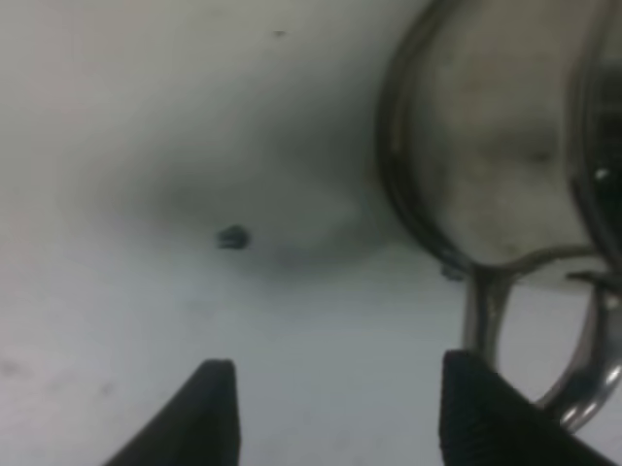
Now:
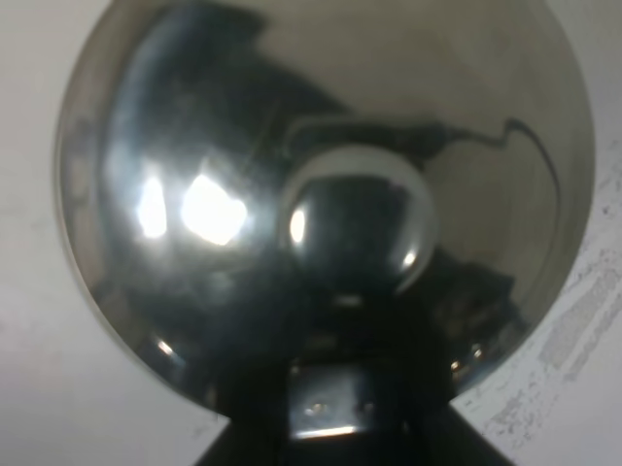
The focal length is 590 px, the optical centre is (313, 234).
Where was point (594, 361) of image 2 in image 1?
out of view
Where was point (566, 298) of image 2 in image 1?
out of view
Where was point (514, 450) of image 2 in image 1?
out of view
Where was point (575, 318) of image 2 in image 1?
out of view
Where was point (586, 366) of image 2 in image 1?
out of view
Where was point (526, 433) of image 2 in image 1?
out of view
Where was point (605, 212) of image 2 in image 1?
out of view
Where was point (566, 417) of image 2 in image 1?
out of view
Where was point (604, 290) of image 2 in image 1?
out of view
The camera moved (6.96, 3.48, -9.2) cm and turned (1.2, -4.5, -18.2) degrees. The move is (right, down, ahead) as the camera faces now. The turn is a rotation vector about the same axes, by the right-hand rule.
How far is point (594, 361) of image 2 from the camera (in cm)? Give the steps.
Same point in image 1: out of view, so can't triangulate
Estimated depth ≈ 29.1 cm
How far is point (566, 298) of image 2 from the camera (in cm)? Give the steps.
Same point in image 1: out of view, so can't triangulate
Estimated depth ≈ 28.6 cm
